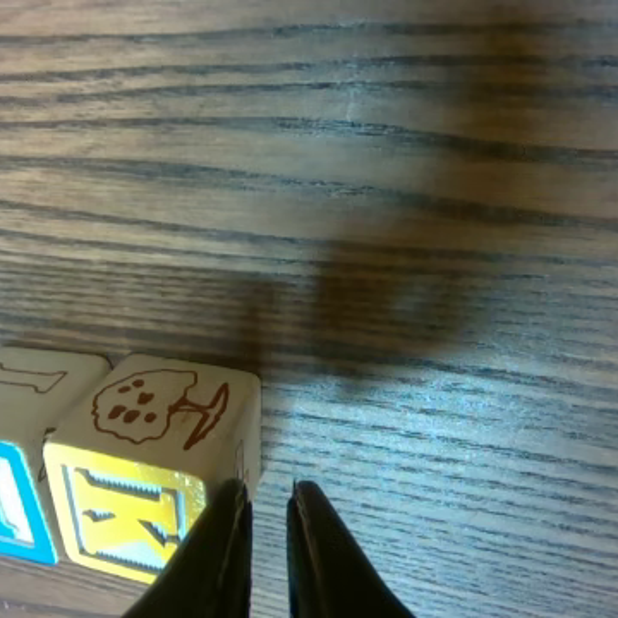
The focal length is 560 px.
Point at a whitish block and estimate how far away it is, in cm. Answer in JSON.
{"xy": [158, 436], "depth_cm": 9.4}
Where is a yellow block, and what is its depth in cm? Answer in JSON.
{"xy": [127, 503], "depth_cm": 9.3}
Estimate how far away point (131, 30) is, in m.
0.089
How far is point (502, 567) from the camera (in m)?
0.116
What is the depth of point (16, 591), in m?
0.175
